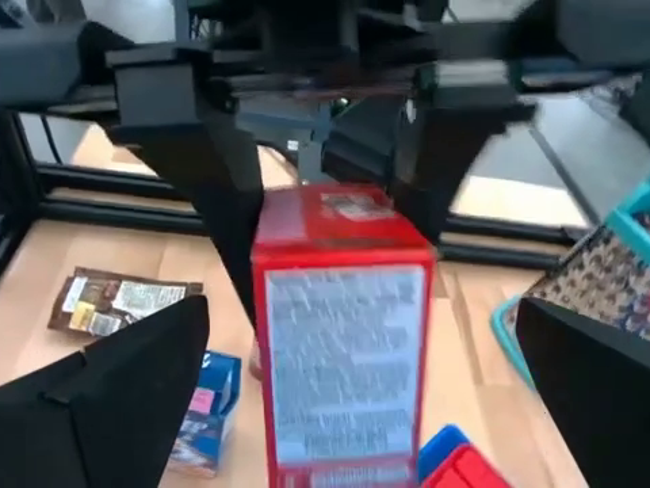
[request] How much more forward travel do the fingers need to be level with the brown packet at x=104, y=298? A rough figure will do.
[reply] Around 27cm.
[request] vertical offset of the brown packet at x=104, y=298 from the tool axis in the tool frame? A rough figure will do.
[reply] 14cm down.
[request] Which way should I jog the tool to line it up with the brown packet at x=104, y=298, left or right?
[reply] Left.
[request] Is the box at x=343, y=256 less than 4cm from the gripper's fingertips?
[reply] Yes.
